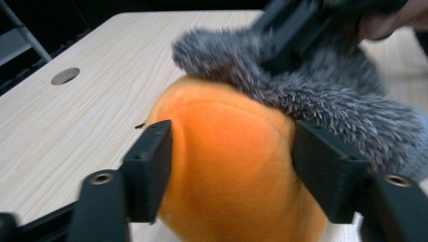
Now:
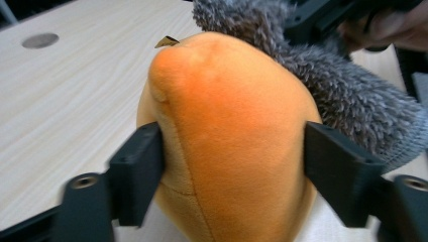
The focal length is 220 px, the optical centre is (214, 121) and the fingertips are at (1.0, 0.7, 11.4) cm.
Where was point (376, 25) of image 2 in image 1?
[365, 28]
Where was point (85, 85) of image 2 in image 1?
[105, 111]
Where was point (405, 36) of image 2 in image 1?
[410, 21]
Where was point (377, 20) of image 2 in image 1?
[364, 23]
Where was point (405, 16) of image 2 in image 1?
[395, 14]
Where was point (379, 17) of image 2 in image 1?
[366, 20]
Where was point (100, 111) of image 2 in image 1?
[121, 134]
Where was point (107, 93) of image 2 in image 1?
[125, 116]
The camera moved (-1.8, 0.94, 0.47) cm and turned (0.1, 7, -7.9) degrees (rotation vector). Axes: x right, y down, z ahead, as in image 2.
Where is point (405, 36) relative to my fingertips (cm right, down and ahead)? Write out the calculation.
Same point in image 1: (410, 21)
Lens distortion: small
Corrected for the turn = (410, 21) rotated by (-0.1, -7, 7.9) degrees = (377, 54)
Shift in x = 377 - 405 = -28 px
Pixels from centre = 377 - 214 = 163 px
Depth = (focal length × move right - pixels from centre × move ahead) / shift = (220 × (-1.8) - 163 × 0.47) / (-28) = (-396 - 76.61) / (-28) = -472.61 / (-28) = 16.9 cm
Right of the camera = (x - centre x) × depth / focal length = (405 - 214) × 16.9 / 220 = 14.7 cm
Down from the camera = (y - centre y) × depth / focal length = (36 - 121) × 16.9 / 220 = -6.5 cm
From the fingertips = (right, down, depth) - fingertips = (14.7, -6.5, 16.9) - (1.0, 0.7, 11.4) = (13.7, -7.2, 5.5) cm
Between the fingers? no
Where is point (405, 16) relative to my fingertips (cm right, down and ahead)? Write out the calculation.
Same point in image 1: (395, 14)
Lens distortion: small
Corrected for the turn = (395, 14) rotated by (-0.1, -7, 7.9) degrees = (365, 46)
Shift in x = 365 - 405 = -40 px
Pixels from centre = 365 - 214 = 151 px
Depth = (focal length × move right - pixels from centre × move ahead) / shift = (220 × (-1.8) - 151 × 0.47) / (-40) = (-396 - 70.97) / (-40) = -466.97 / (-40) = 11.7 cm
Right of the camera = (x - centre x) × depth / focal length = (405 - 214) × 11.7 / 220 = 10.2 cm
Down from the camera = (y - centre y) × depth / focal length = (16 - 121) × 11.7 / 220 = -5.6 cm
From the fingertips = (right, down, depth) - fingertips = (10.2, -5.6, 11.7) - (1.0, 0.7, 11.4) = (9.2, -6.3, 0.3) cm
Between the fingers? no
